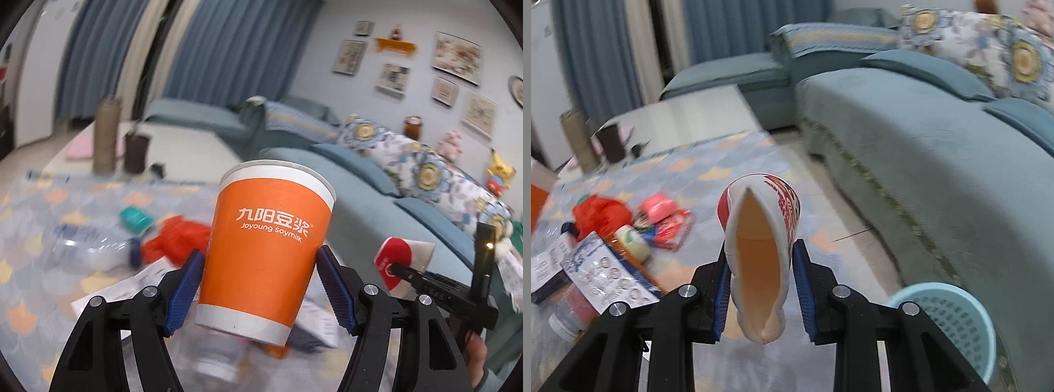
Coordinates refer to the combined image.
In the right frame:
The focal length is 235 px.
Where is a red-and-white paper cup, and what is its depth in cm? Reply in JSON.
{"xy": [761, 251], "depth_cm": 9.5}
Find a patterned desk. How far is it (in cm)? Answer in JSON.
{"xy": [705, 180], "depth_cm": 39.4}
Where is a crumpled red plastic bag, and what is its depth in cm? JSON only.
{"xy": [601, 211], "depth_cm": 25.9}
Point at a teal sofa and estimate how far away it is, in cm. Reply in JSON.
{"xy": [937, 173], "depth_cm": 38.1}
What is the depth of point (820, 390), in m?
0.135
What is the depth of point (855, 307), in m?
0.069
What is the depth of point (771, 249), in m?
0.096
